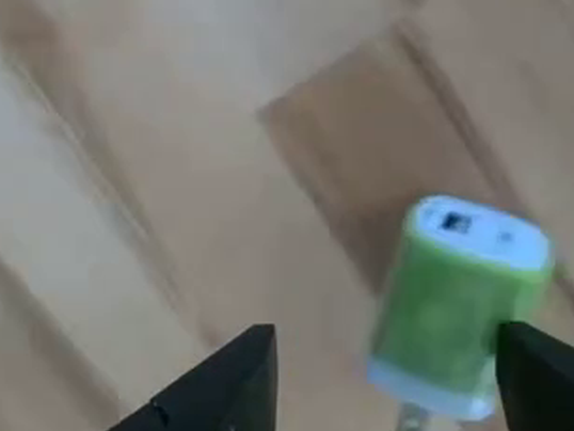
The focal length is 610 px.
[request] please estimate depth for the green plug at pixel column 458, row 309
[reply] Looks like 11cm.
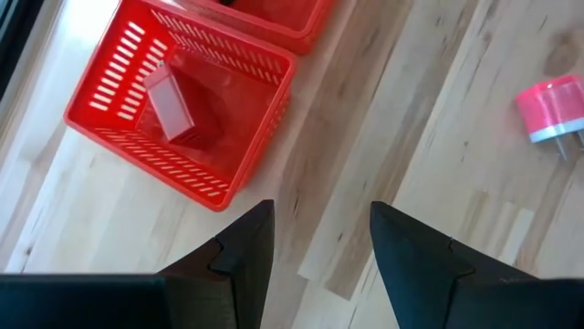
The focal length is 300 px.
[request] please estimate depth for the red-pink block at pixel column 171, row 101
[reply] Looks like 22cm.
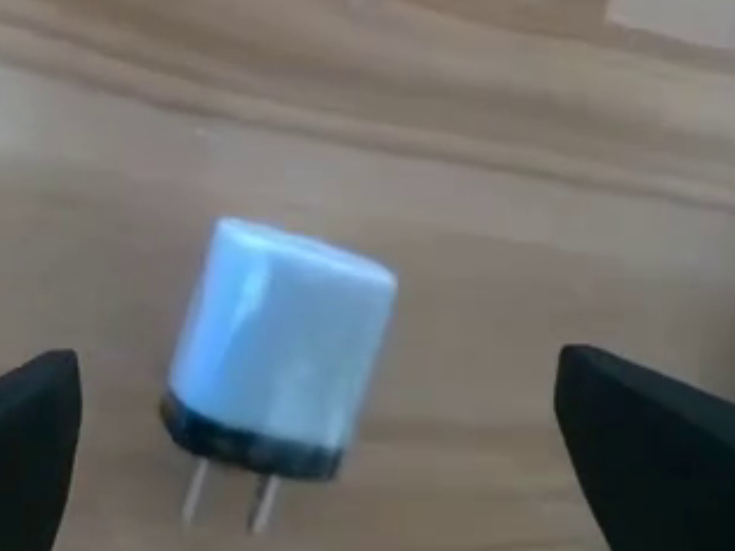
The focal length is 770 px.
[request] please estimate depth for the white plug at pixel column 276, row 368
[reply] Looks like 12cm.
